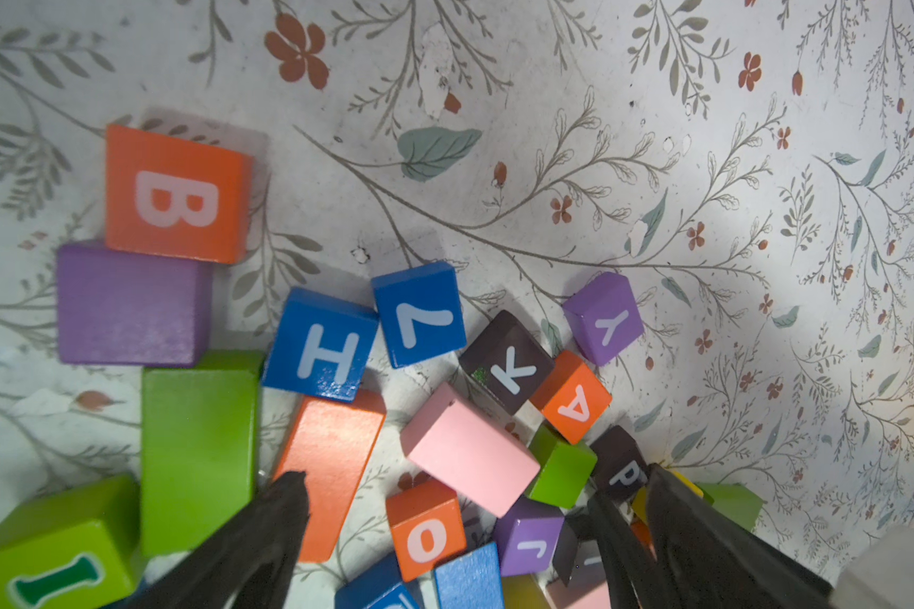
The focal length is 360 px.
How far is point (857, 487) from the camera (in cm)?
34.2
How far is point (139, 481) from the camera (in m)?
0.12
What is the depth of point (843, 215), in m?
0.24
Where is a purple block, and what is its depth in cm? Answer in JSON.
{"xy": [133, 302], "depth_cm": 9.7}
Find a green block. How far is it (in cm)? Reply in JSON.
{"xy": [199, 404], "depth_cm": 10.8}
